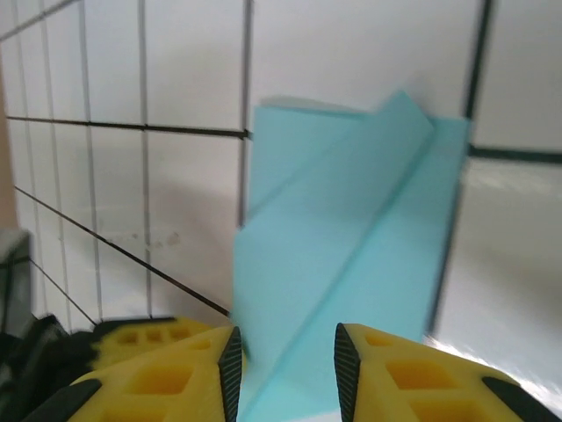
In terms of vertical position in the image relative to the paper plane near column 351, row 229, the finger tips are further down.
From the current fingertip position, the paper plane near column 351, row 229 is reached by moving 26 mm right, 7 mm up and 51 mm forward.
